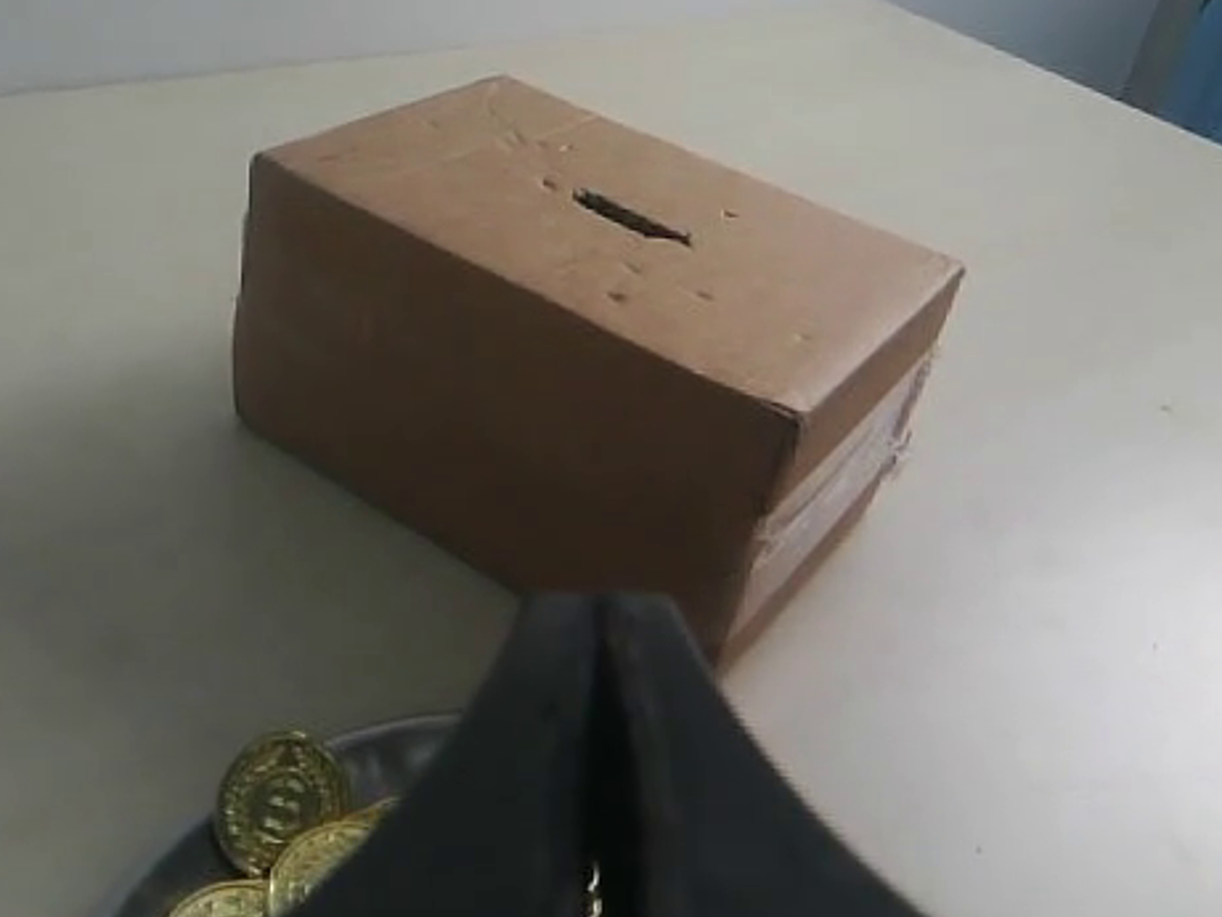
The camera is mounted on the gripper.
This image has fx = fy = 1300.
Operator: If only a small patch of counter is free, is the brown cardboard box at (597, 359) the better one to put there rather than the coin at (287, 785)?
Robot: no
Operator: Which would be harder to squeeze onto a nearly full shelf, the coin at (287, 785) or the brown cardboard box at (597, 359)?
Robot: the brown cardboard box
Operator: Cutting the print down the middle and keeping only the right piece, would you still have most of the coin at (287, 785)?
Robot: no
